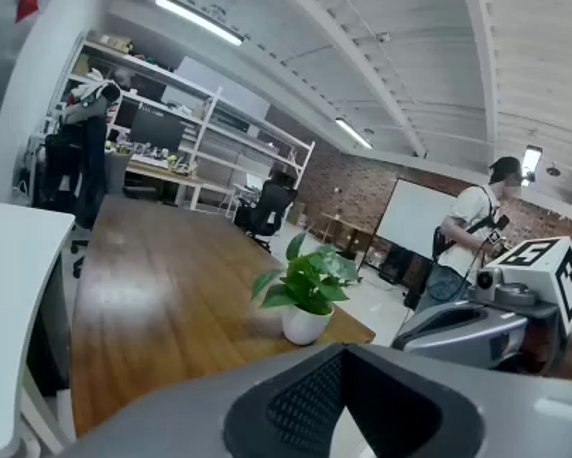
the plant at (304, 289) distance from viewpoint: 38.1 cm
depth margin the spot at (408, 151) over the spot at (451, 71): 233.0 cm
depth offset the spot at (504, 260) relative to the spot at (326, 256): -26.4 cm
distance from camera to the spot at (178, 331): 33.0 cm
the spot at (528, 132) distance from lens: 140.4 cm
